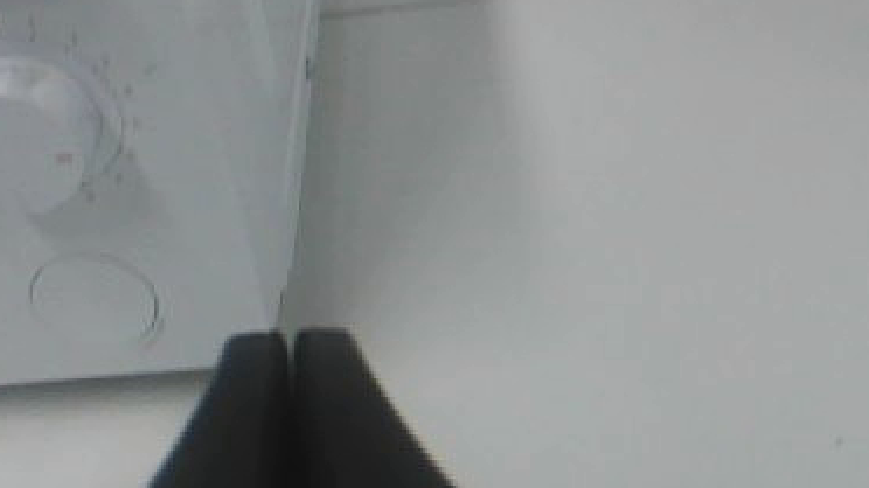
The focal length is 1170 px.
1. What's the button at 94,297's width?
3.5 centimeters
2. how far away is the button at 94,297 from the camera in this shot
32.4 centimeters
